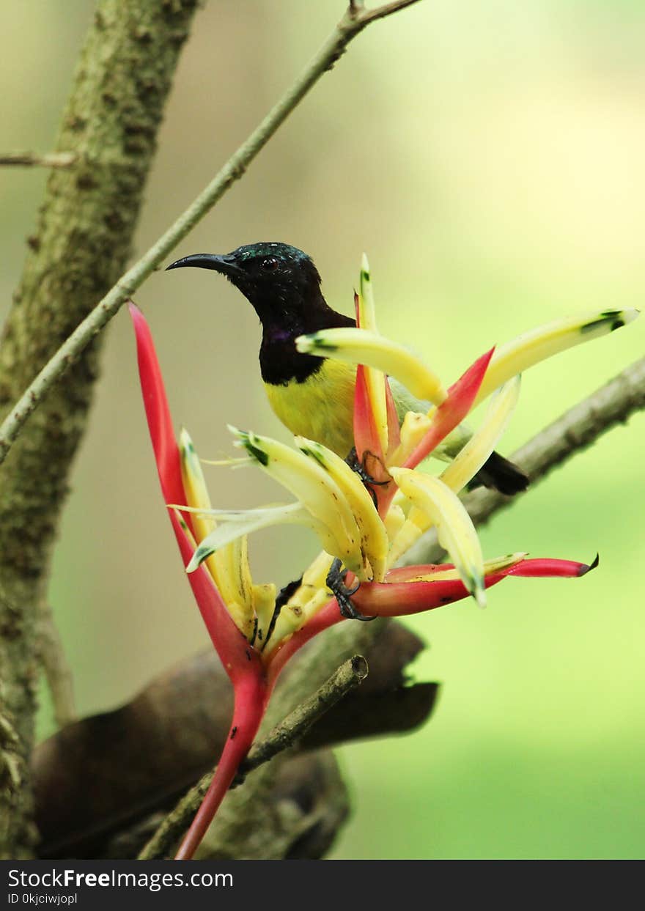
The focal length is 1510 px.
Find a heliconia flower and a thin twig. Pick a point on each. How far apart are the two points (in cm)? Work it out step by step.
Heliconia flower: at (344, 509), depth ≈ 29.9 cm
Thin twig: at (261, 752), depth ≈ 31.5 cm
Gap in the image plane ≈ 5.4 cm
Depth gap = 31.5 - 29.9 = 1.6 cm
Straight-line distance = sqrt(gap in the image plane^2 + depth gap^2) = sqrt(5.4^2 + 1.6^2) = 5.6 cm
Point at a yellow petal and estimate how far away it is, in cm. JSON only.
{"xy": [371, 371], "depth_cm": 31.3}
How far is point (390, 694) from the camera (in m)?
0.446
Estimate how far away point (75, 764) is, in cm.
46.6
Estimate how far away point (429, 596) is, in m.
0.294
